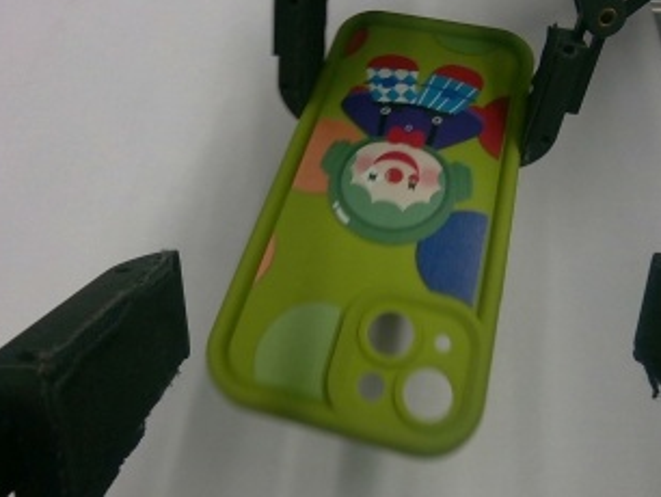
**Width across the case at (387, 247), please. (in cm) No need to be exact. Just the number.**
8

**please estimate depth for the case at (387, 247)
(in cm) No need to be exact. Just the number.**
14

